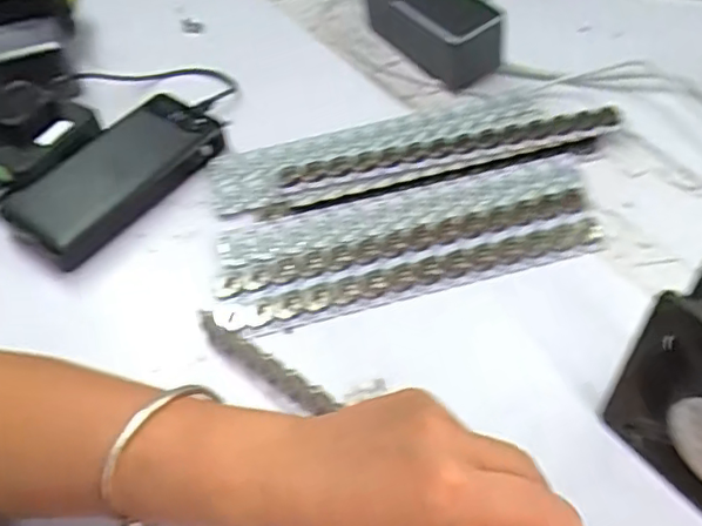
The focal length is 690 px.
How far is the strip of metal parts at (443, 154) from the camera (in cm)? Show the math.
Endpoints: (279, 188), (619, 113)
Physical span ≈ 24.6 cm
Span in pixels = √((619 − 279)² + (188 − 113)²) = 348 px
Distance from the camera = focal length × physical span / span in pixels = 690 × 24.6 / 348 = 48.8 cm
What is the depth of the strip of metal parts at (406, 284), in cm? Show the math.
Endpoints: (217, 324), (600, 232)
Physical span ≈ 24.7 cm
Span in pixels = √((600 − 217)² + (324 − 232)²) = 394 px
Distance from the camera = focal length × physical span / span in pixels = 690 × 24.7 / 394 = 43.3 cm
